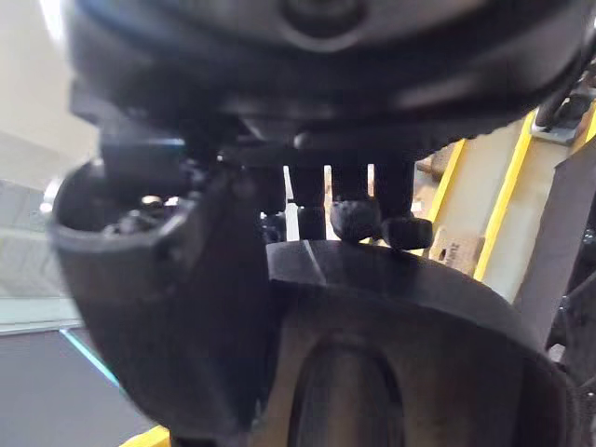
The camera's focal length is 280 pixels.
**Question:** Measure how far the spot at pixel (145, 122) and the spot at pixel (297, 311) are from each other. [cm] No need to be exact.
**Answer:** It comes to 5 centimetres.

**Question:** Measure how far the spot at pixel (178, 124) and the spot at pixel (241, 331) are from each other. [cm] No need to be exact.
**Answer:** It comes to 5 centimetres.

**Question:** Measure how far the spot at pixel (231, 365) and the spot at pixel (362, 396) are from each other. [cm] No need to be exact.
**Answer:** It comes to 3 centimetres.

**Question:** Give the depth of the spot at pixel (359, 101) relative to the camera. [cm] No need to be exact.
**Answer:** Close to 5 centimetres.

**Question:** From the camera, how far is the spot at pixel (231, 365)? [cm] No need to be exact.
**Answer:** It's about 6 centimetres away.

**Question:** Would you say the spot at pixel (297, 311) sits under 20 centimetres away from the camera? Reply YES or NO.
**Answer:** YES

